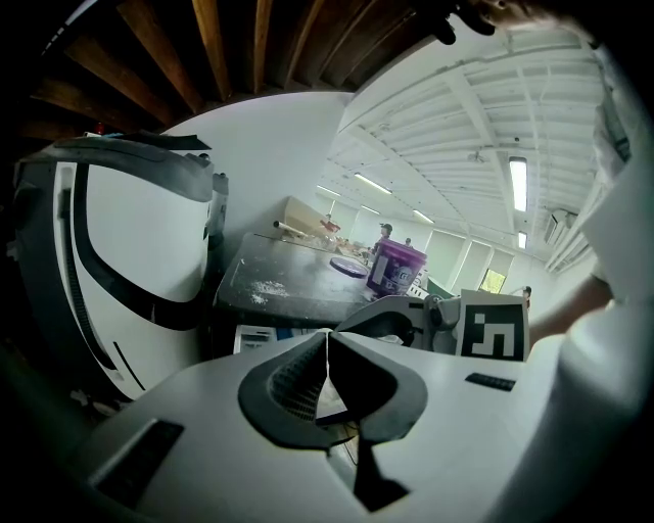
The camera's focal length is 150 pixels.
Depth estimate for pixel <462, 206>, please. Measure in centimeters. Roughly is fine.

309 cm

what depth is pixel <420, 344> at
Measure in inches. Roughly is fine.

5 in

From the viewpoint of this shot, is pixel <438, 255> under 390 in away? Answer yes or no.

yes

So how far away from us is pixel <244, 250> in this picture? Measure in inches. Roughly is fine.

16 in

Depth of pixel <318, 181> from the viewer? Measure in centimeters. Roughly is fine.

156 cm

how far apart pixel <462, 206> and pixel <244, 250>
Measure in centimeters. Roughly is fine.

476 cm

